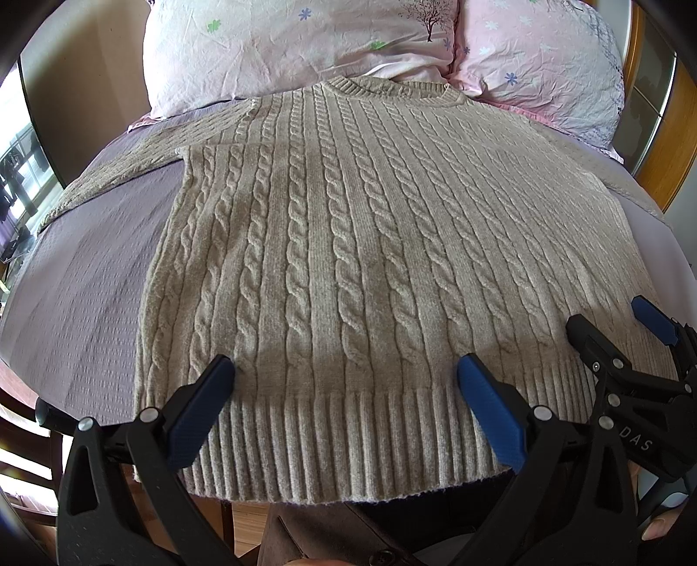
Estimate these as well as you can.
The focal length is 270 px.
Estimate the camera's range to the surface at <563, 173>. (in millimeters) Approximately 223mm.
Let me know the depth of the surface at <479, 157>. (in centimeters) Approximately 21.6cm.
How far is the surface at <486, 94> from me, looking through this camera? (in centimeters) Approximately 33.2cm.
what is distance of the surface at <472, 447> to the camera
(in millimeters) Approximately 89mm.
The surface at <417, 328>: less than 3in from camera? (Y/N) N.
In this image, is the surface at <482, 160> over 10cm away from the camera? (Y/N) Y.
